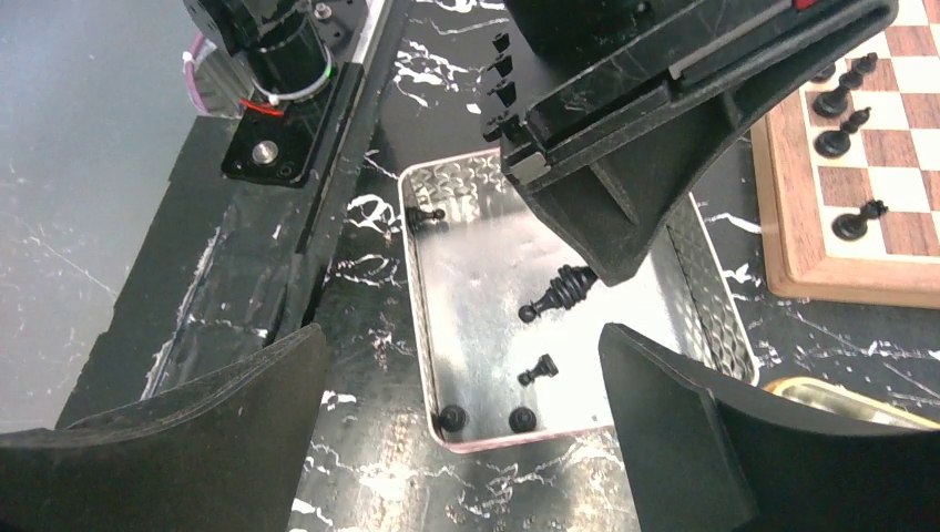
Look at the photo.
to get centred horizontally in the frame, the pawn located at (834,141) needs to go left.
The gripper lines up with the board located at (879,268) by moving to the right.
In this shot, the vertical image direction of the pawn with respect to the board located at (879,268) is up.
